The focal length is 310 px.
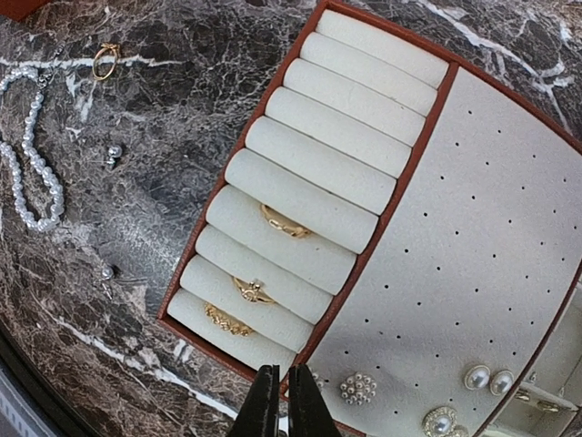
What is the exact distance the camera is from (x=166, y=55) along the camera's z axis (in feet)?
0.476

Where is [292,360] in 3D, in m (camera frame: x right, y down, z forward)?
(0.004, 0.055, 0.114)

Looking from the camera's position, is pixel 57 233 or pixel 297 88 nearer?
pixel 297 88

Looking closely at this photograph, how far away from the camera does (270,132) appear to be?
0.361 ft

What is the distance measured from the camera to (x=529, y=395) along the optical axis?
0.094 meters

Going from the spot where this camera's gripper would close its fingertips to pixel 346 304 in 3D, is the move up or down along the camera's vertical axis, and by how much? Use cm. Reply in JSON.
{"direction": "up", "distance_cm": 2.1}

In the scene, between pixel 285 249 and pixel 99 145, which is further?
pixel 99 145

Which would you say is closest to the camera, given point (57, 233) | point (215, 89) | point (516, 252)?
point (516, 252)

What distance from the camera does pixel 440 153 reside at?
10.1cm

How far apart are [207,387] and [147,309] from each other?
52 mm

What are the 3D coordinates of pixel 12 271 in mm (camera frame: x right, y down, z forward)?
(-205, 40, 173)

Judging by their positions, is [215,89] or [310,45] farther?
[215,89]

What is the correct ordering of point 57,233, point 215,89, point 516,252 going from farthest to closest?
1. point 57,233
2. point 215,89
3. point 516,252

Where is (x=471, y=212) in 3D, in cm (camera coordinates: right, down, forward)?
(6.8, -0.2, 9.9)

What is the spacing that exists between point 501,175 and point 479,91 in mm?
33

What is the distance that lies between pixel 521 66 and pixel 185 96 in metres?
0.173

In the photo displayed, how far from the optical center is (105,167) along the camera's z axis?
0.152 meters

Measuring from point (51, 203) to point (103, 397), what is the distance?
0.130 metres

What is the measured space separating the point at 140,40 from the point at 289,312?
6.57 inches

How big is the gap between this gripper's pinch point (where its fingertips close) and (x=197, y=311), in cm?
4.6

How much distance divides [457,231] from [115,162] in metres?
0.166

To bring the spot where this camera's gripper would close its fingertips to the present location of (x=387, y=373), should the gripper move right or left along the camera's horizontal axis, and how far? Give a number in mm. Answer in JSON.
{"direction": "right", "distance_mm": 40}

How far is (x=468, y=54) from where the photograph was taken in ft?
0.385

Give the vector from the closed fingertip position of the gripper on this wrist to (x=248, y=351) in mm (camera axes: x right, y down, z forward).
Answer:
(-14, 1, 22)

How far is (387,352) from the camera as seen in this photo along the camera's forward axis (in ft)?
0.343

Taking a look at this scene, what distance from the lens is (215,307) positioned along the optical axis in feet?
0.387

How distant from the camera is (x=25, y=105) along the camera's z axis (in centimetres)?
16.9
